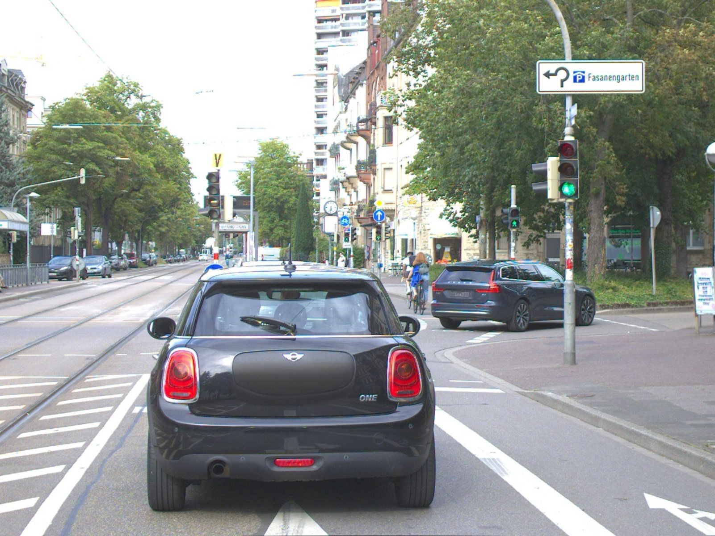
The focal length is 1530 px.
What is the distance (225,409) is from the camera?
8336 mm

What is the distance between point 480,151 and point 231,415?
38733mm

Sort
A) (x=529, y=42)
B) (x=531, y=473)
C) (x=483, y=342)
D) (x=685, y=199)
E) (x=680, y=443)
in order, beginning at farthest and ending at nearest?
(x=685, y=199)
(x=529, y=42)
(x=483, y=342)
(x=680, y=443)
(x=531, y=473)

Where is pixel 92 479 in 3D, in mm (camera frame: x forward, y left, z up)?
(10370, 1793, -1427)

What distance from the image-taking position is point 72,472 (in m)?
10.7

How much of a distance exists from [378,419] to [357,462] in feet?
0.87

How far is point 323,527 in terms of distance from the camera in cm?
871

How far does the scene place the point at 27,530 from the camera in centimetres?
859

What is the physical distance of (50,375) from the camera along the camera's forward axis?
1957 centimetres

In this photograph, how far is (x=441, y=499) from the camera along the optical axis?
8709 mm

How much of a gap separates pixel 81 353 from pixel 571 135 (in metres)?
22.3

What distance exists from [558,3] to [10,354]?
22.3 m

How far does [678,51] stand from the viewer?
44829 mm

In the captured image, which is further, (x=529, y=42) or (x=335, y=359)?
(x=529, y=42)

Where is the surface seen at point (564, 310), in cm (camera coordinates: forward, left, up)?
(3193, -432, -87)

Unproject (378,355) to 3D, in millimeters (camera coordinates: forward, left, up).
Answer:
(8498, -117, -481)

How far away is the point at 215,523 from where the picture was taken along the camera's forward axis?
8.77 meters

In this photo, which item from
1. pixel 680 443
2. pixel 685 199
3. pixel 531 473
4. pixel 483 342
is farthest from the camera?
pixel 685 199

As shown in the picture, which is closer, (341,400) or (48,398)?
(341,400)

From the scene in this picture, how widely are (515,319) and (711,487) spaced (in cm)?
2031

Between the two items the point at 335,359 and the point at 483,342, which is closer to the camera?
the point at 335,359

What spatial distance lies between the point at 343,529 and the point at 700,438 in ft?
15.0

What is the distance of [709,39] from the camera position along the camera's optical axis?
40261 mm
